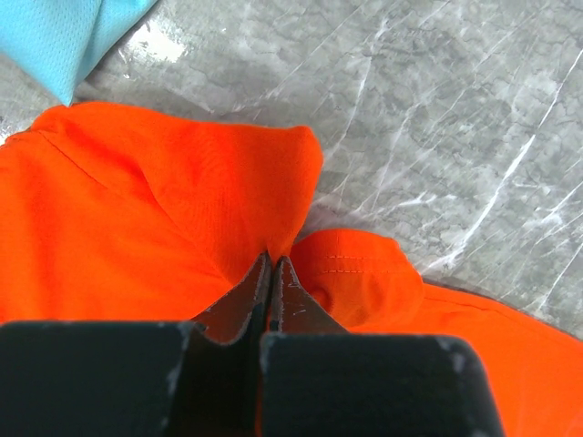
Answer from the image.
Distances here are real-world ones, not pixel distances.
dist the spot at x=535, y=270 to the spot at x=538, y=372: 0.119 meters.
camera-to-spot at x=404, y=202 distance: 0.225 meters.
depth reading for the spot at x=538, y=372: 0.327 meters.
